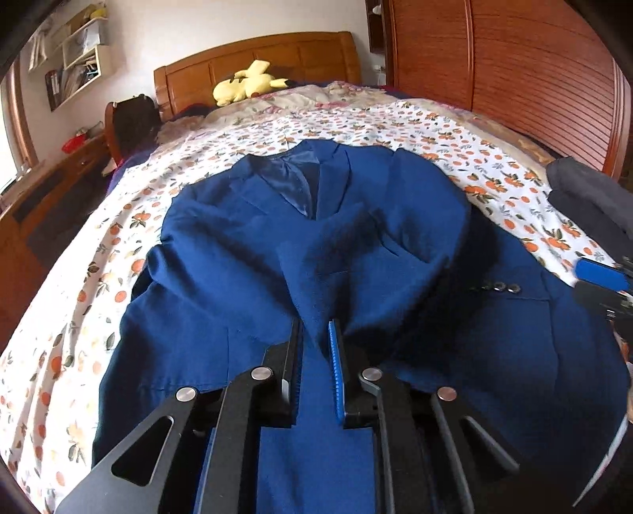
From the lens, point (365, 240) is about 0.202 m away.
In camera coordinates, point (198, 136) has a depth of 0.911 m.
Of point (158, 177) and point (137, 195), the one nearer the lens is point (137, 195).
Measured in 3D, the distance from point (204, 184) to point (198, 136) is 0.732 m.
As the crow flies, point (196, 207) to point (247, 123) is 0.758 m.
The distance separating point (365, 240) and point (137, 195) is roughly 0.522 m.
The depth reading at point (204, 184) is 0.420 m.
